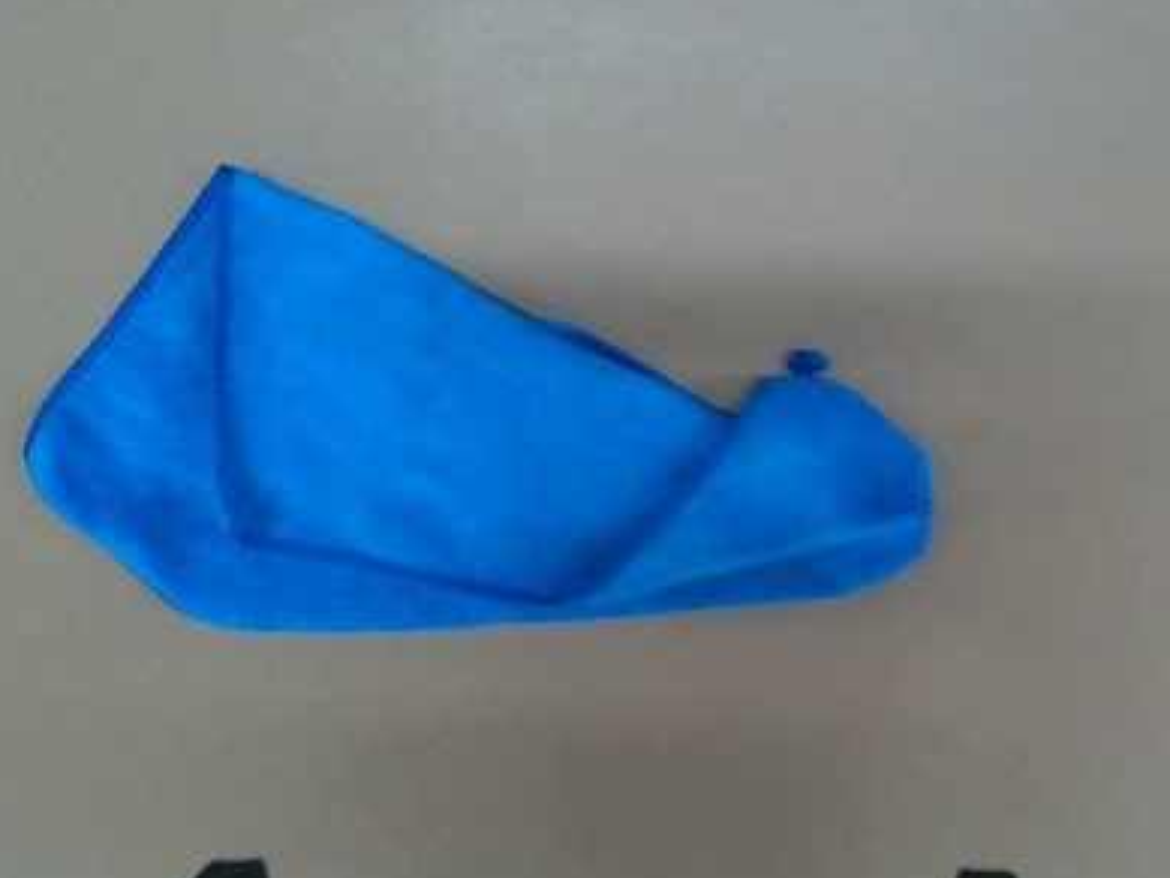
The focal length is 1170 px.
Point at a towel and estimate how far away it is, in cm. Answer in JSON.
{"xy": [314, 434], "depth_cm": 42.8}
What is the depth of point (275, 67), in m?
0.395
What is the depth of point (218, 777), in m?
0.475
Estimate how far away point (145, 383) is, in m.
0.425
